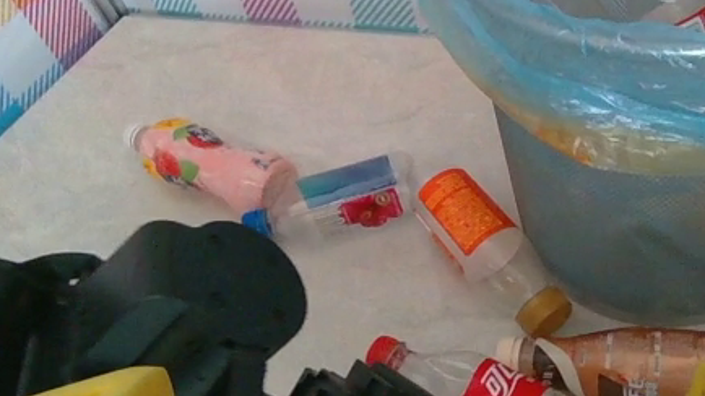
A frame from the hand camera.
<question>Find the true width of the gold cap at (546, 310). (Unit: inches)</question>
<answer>1.6 in</answer>
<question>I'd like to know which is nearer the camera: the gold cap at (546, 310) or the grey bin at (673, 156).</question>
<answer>The grey bin</answer>
